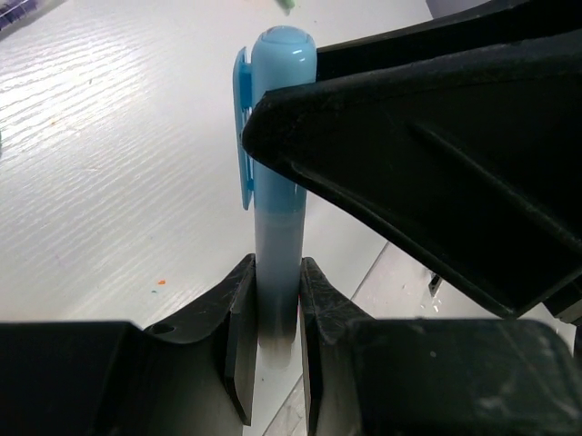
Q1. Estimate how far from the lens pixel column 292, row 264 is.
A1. about 10.7 cm

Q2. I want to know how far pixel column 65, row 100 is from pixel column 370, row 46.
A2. about 20.3 cm

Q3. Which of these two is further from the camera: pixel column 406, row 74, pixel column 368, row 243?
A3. pixel column 368, row 243

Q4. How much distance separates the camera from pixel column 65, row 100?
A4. about 21.4 cm

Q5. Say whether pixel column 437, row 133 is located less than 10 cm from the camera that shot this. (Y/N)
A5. Y

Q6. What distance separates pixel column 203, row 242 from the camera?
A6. about 26.1 cm

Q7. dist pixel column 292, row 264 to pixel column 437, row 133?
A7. about 5.6 cm

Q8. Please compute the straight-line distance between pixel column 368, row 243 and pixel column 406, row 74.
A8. about 32.9 cm

